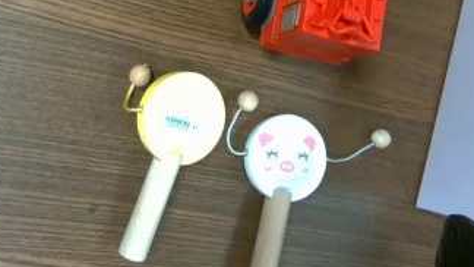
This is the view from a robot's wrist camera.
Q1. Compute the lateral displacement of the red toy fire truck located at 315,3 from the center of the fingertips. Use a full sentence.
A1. Lining my fingers up with the red toy fire truck located at 315,3 takes a sideways move of 4.9 centimetres right.

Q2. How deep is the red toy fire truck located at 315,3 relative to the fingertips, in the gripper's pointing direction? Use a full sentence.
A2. Looking down the gripper's axis, the fingertips are behind the red toy fire truck located at 315,3 by 14.5 centimetres.

